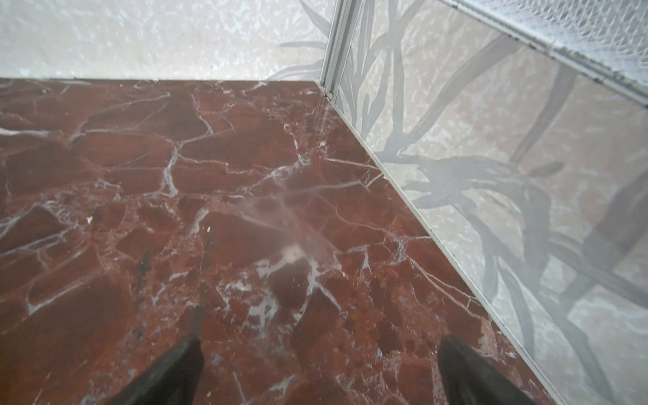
What's the camera's distance to pixel (186, 68) in meters? Round it. Digits only.
=> 0.42
If you measured straight from pixel (489, 224) to pixel (477, 293) with a ruler, what would you get in meters? Round it. Digits only.
=> 0.09
which is nearer, pixel (276, 230) or pixel (416, 112)
=> pixel (276, 230)
Quick sanity check: pixel (160, 385) more than 0.037 m out from the camera?
=> yes
